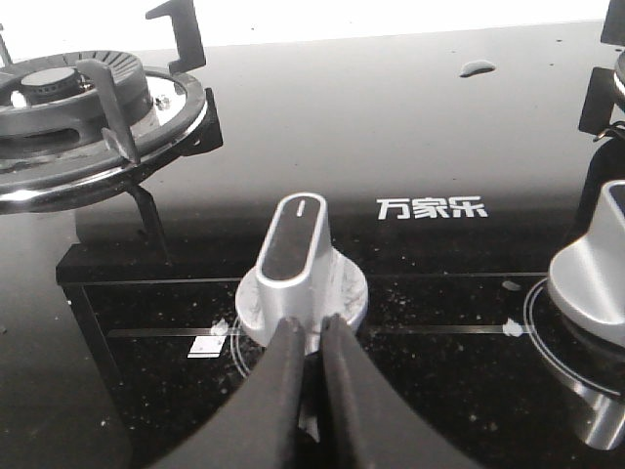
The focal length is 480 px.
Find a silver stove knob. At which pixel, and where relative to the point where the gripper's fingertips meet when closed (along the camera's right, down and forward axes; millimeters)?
(298, 260), offset (-4, -20, 21)

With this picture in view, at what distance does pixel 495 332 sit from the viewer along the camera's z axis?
6.28 inches

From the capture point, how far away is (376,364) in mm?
153

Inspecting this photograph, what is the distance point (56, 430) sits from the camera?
5.75 inches

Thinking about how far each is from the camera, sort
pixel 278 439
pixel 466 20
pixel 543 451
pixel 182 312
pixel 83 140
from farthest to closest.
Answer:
1. pixel 466 20
2. pixel 83 140
3. pixel 182 312
4. pixel 543 451
5. pixel 278 439

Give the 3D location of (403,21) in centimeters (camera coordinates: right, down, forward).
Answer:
(9.8, -20.9, 52.5)

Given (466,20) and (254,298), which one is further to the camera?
(466,20)

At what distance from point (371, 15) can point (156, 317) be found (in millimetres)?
446

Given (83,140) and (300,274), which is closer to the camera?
(300,274)

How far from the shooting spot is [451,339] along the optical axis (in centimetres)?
15.9

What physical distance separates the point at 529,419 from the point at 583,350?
1.27 inches

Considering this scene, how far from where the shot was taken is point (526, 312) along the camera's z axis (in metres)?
0.165

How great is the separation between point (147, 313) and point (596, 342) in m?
0.152

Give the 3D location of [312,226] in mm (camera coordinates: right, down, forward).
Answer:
(0, 3, 150)

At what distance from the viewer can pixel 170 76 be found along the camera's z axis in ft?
1.219

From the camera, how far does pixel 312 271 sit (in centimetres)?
13.6

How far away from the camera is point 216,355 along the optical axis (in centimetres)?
16.3

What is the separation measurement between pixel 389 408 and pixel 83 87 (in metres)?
0.315
